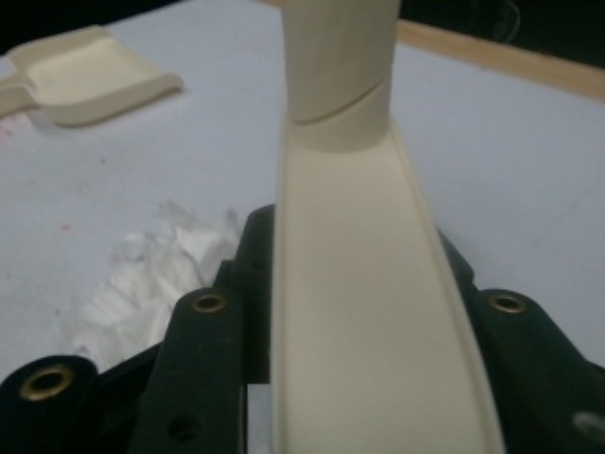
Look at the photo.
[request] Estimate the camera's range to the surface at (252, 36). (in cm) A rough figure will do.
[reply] Roughly 42 centimetres from the viewpoint.
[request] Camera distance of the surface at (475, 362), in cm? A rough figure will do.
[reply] Maybe 6 centimetres.
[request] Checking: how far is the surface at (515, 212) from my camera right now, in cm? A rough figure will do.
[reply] 21 centimetres from the camera.
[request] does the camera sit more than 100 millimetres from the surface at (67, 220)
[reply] Yes.
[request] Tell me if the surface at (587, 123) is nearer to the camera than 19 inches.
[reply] Yes.
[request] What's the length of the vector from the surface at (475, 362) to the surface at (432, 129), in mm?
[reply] The distance is about 227 millimetres.
